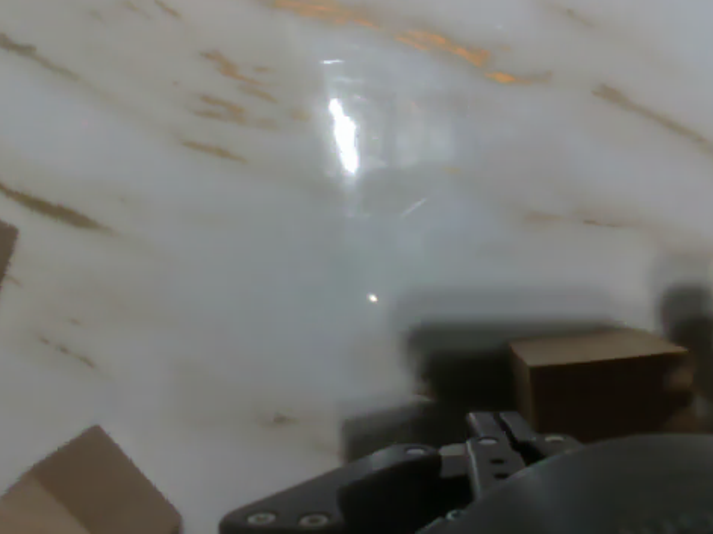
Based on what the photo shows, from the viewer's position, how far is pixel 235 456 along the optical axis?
1.048 feet

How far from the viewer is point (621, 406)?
0.25m

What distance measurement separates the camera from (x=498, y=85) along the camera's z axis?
30.2 cm

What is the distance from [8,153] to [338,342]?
0.560 feet

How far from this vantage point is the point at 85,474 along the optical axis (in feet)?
0.97

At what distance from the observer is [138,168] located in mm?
313

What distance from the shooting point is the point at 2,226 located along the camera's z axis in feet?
1.02

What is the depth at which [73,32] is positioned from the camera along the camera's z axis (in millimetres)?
310

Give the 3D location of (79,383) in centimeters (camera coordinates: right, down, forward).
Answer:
(-12.7, 5.4, 32.1)

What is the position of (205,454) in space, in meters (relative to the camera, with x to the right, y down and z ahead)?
(-0.070, 0.087, 0.320)

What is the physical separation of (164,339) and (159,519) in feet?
0.27

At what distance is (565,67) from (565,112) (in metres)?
0.02

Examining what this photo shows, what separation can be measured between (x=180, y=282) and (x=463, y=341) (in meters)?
0.13

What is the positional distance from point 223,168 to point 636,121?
0.18 meters

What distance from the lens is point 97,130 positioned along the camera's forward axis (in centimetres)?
31.2

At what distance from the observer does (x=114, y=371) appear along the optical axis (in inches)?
12.59

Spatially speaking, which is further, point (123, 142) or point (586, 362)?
point (123, 142)

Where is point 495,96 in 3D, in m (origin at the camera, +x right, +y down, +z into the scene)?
(0.062, -0.076, 0.303)

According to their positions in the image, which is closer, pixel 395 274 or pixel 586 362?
pixel 586 362

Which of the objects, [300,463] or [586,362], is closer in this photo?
[586,362]
